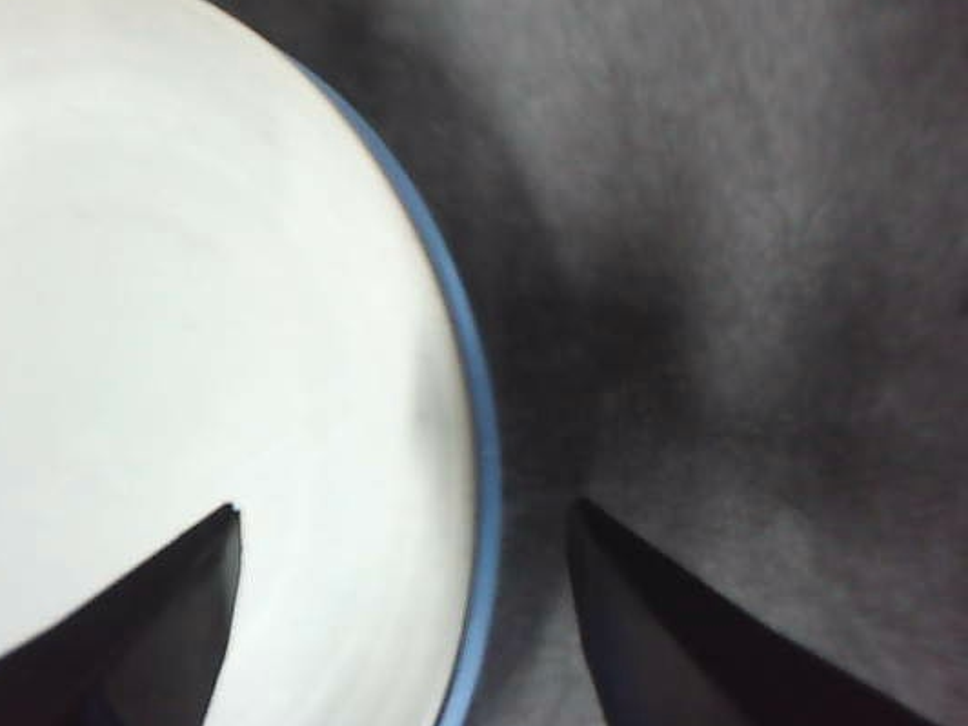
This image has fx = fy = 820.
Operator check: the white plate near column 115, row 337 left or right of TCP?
The white plate near column 115, row 337 lies to the gripper's left.
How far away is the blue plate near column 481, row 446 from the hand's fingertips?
Distance from the claw tips to the blue plate near column 481, row 446 is estimated at 1.9 centimetres.
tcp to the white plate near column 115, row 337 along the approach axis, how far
For the fingertips to be even with the white plate near column 115, row 337, the arm must advance 7.2 centimetres.
